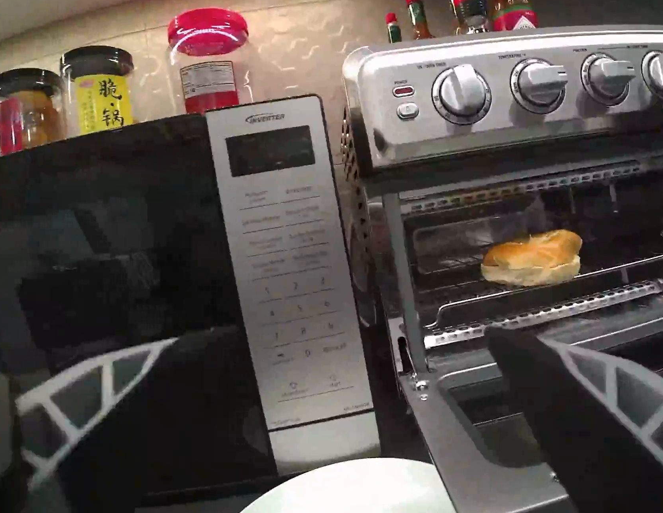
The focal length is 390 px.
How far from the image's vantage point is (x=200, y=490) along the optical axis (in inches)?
11.98

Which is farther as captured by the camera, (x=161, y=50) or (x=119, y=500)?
(x=161, y=50)

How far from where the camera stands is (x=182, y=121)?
0.905 feet

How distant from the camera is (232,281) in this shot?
0.288 metres

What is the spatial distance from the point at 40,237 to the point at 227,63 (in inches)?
13.73

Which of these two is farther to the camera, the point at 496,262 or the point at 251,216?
the point at 496,262

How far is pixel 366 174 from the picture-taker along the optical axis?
0.321 meters

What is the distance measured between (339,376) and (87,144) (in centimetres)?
25.8

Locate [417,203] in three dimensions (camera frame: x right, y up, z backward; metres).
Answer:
(0.075, 0.046, -0.331)

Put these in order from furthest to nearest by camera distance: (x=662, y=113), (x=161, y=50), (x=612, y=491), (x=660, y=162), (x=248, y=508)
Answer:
(x=161, y=50)
(x=660, y=162)
(x=662, y=113)
(x=248, y=508)
(x=612, y=491)

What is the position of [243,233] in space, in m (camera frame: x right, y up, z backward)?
(-0.065, 0.017, -0.285)

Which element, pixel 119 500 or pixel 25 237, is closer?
pixel 119 500

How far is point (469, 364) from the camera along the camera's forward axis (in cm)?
32.0

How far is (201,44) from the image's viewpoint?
53.8cm

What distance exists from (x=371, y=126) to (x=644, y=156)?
0.273 m

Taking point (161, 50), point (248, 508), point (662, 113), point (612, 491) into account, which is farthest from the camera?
point (161, 50)

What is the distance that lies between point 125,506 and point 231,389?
233 millimetres

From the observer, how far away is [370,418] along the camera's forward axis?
30.3 cm

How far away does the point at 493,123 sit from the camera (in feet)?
0.993

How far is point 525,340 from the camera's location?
9.6 cm

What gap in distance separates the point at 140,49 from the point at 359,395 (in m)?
0.689

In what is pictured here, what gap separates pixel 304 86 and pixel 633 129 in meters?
0.513

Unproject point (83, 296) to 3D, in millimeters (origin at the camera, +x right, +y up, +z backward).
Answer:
(-187, -31, -284)
